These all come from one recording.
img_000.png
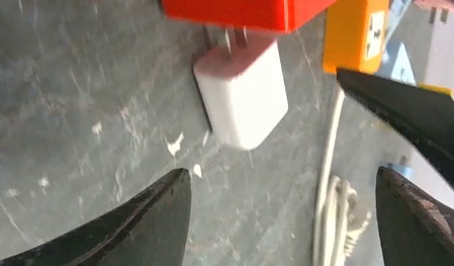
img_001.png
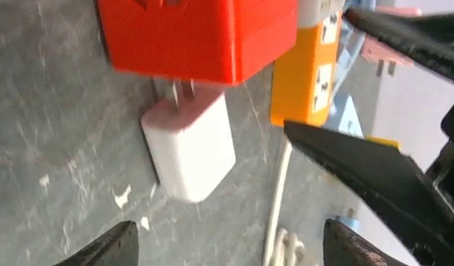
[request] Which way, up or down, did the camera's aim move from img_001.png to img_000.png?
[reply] Down.
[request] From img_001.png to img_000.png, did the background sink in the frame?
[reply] No.
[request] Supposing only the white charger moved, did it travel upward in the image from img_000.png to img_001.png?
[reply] No.
